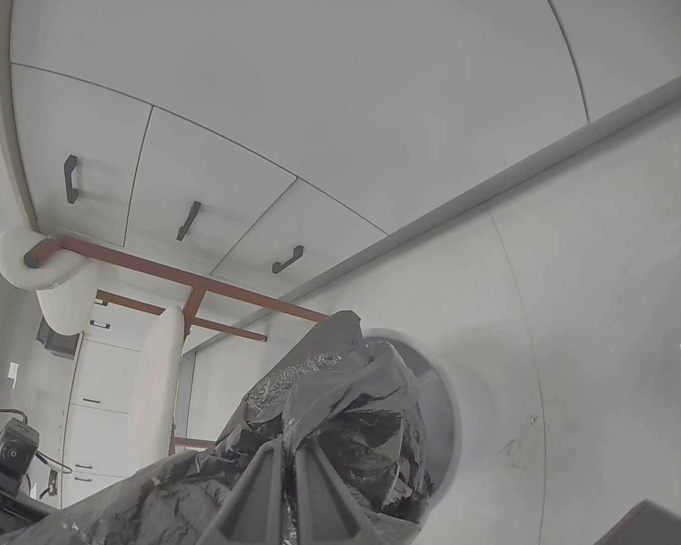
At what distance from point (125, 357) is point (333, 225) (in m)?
1.53

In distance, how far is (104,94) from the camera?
0.19 m

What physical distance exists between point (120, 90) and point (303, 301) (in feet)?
2.35

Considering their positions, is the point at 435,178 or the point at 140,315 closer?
the point at 435,178

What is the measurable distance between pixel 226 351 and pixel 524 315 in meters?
1.21

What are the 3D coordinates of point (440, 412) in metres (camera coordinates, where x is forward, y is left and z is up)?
(0.418, -0.188, -0.241)

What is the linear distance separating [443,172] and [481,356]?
0.979ft

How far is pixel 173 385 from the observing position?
1.110ft

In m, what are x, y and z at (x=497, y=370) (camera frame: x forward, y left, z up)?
(0.384, -0.262, -0.150)

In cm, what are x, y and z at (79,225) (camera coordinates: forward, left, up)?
(36.1, 52.2, 11.8)

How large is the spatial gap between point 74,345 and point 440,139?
2023mm

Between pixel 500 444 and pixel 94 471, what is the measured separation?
181.8 cm

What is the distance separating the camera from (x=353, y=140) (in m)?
0.33

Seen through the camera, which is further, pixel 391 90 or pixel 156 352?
pixel 156 352

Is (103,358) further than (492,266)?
Yes

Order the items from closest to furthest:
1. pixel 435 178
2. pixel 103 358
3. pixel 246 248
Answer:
pixel 435 178 → pixel 246 248 → pixel 103 358

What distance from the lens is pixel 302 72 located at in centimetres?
24.2

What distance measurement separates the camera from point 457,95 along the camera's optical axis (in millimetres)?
275

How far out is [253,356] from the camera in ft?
3.14

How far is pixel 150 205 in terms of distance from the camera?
36.6 cm

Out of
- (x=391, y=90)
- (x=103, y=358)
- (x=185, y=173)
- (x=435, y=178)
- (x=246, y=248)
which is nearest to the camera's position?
(x=391, y=90)

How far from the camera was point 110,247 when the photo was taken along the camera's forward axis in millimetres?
439

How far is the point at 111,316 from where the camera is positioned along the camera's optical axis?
794 millimetres
